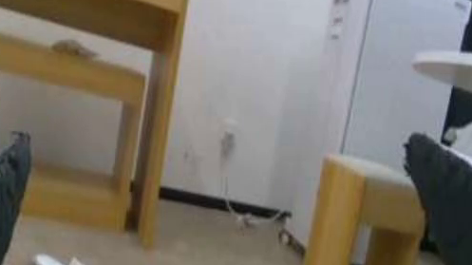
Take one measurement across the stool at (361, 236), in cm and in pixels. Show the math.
True size ≈ 40.0 cm
Opposite edges: (311, 227), (417, 247)
Apparent size = √((417 − 311)² + (247 − 227)²) = 108 px
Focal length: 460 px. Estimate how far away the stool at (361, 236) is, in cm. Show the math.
Depth = focal length × true size / apparent size = 460 × 40.0 / 108 = 170.4 cm
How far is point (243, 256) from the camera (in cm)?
191.4
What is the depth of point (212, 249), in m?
1.910
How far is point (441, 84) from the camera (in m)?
1.983
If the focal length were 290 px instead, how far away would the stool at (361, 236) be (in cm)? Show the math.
Depth = focal length × true size / apparent size = 290 × 40.0 / 108 = 107.4 cm
